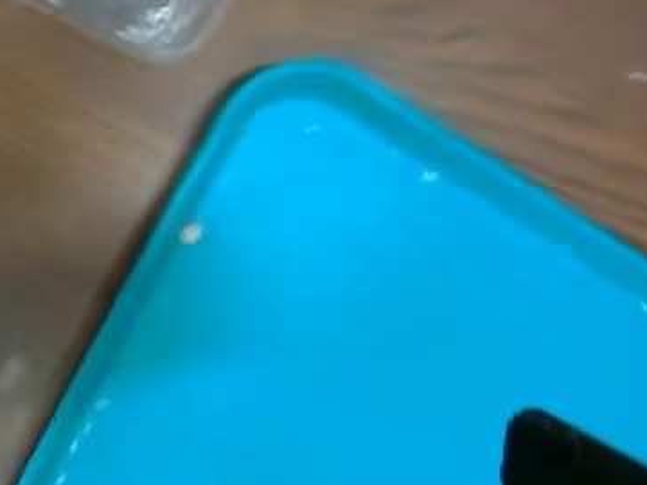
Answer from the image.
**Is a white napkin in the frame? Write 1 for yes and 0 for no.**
0

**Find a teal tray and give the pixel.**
(x=407, y=295)

